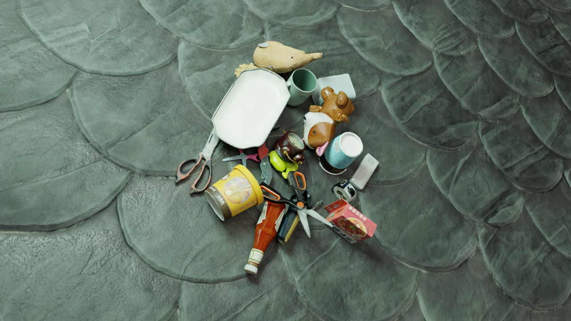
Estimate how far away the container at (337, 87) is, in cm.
131.6
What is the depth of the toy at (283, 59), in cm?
124.1
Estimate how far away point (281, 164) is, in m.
1.174
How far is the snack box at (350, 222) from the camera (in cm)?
115.2
